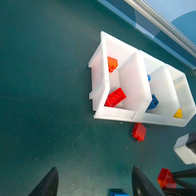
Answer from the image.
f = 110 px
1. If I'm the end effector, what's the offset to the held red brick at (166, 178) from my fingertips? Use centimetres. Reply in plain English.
Along the gripper's own axes, the held red brick at (166, 178) is offset from the fingertips by 14.4cm to the right, 13.0cm down and 7.0cm forward.
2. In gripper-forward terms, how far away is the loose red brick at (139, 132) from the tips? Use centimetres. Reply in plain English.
The approach depth from the fingertips to the loose red brick at (139, 132) is about 16.9cm.
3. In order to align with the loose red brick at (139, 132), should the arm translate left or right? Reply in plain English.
Relative to the gripper, the loose red brick at (139, 132) is on the right.
